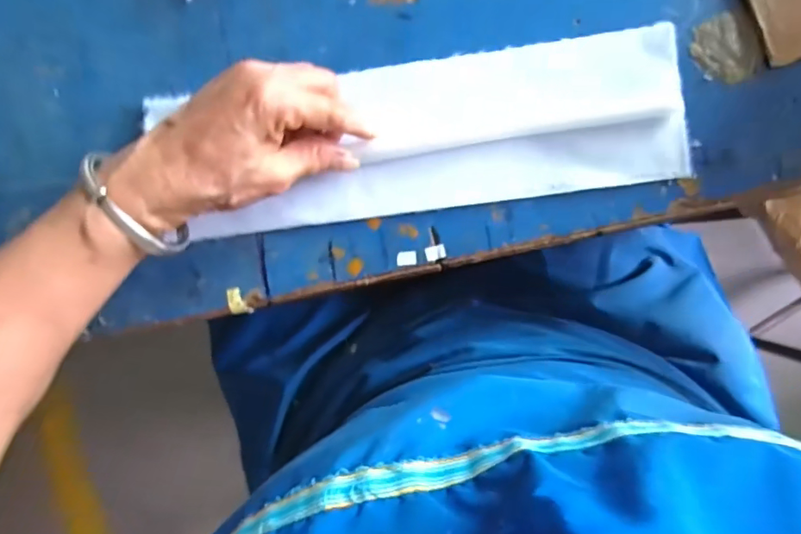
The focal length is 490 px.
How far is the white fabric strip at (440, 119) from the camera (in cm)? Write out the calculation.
Endpoints: (190, 223), (691, 150)
Physical span ≈ 31.3 cm
Span in the image = √((691 - 190)² + (223 - 150)²) = 506 px
Depth = focal length · physical span / span in the image = 490 · 31.3 / 506 = 30.3 cm
